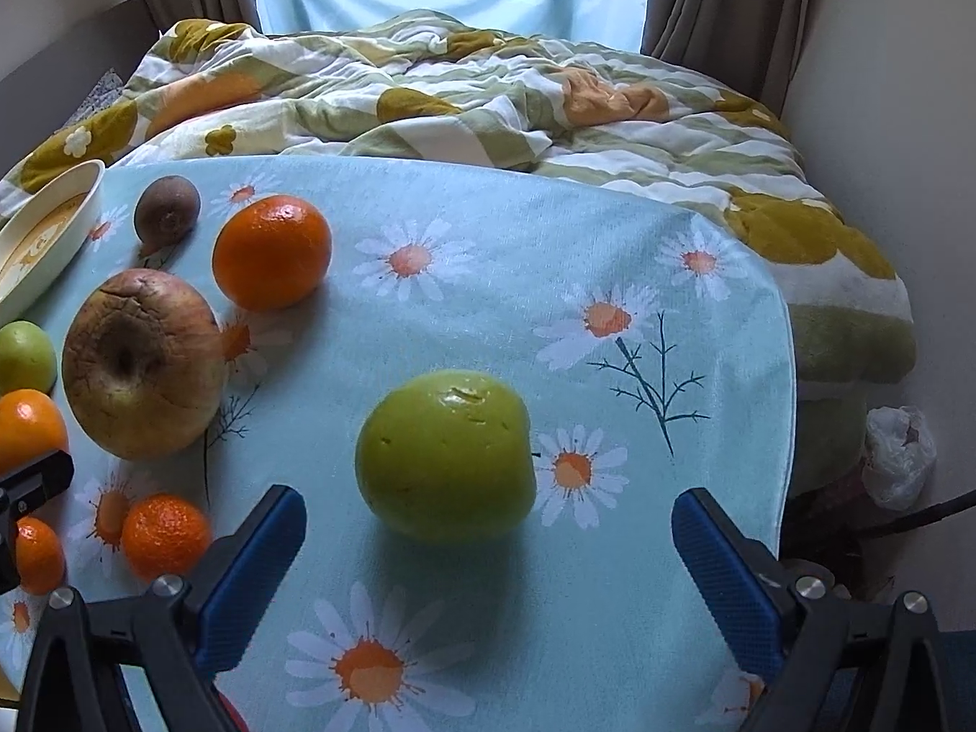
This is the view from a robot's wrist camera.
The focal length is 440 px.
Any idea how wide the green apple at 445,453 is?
approx. 4.9 centimeters
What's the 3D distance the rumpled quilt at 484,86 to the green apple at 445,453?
approx. 82.6 centimeters
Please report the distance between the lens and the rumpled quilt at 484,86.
approx. 72.0 centimeters
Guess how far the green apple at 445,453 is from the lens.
approx. 11.1 centimeters
